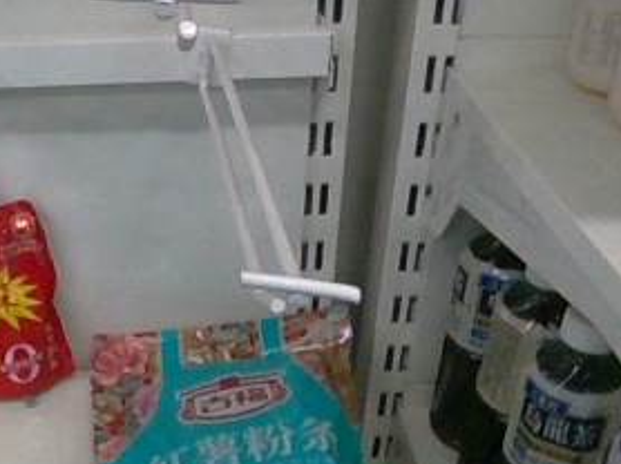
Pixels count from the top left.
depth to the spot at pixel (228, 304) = 69.4 cm.
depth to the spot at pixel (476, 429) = 67.3 cm.
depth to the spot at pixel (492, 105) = 57.0 cm.
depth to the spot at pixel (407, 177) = 66.8 cm.
